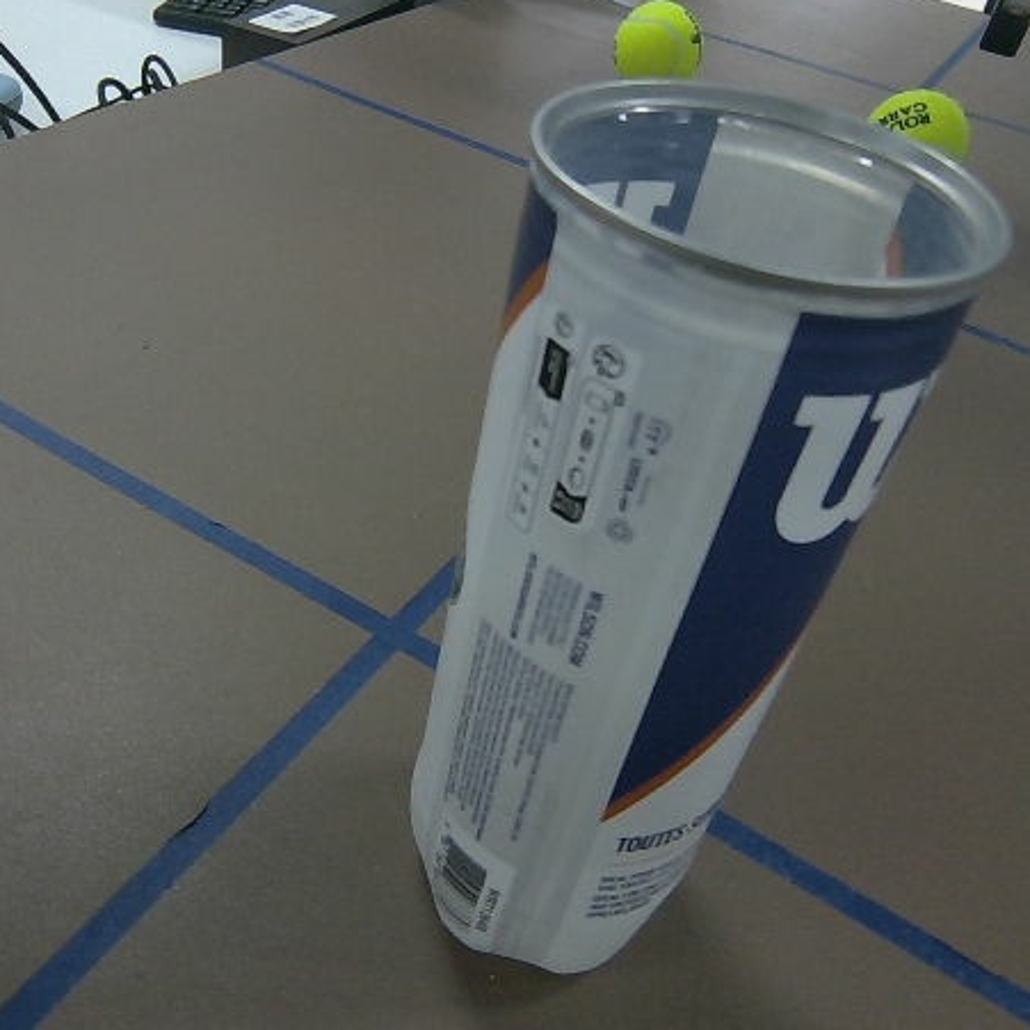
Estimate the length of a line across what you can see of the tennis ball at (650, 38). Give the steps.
Actual size ≈ 6.4 cm
Opposite edges: (615, 38), (702, 38)
Apparent size = 702 − 615 = 87 px
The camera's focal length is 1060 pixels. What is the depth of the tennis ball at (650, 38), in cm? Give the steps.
Depth = focal length × actual size ÷ apparent size = 1060 × 6.4 ÷ 87 = 78.0 cm
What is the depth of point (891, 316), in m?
0.146
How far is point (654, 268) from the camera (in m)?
0.150
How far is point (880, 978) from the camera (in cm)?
29.2
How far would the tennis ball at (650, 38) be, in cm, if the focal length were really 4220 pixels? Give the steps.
Depth = focal length × actual size ÷ apparent size = 4220 × 6.4 ÷ 87 = 310.4 cm
